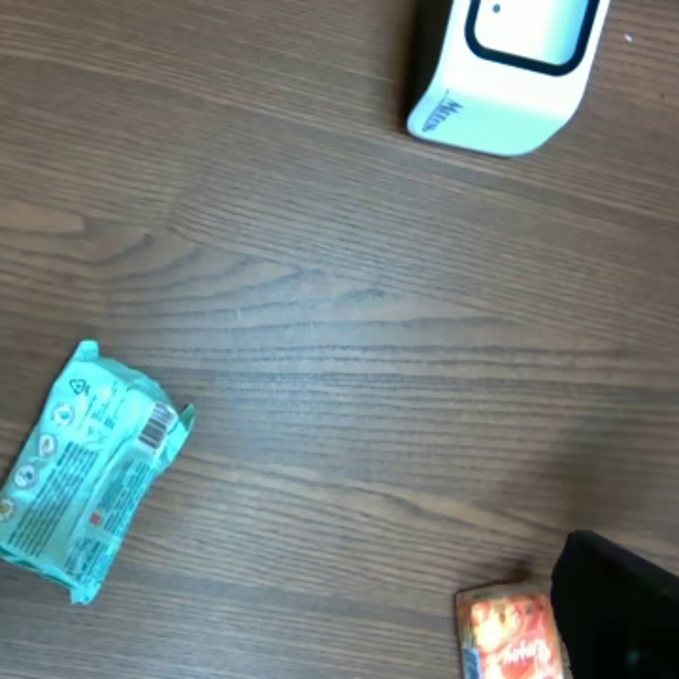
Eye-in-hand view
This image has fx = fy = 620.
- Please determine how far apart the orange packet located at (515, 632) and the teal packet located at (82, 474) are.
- About 273 mm.
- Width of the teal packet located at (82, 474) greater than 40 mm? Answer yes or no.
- Yes.
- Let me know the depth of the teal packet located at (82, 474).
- About 327 mm.
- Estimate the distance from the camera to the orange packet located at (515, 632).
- About 366 mm.
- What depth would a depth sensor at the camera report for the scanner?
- About 333 mm.
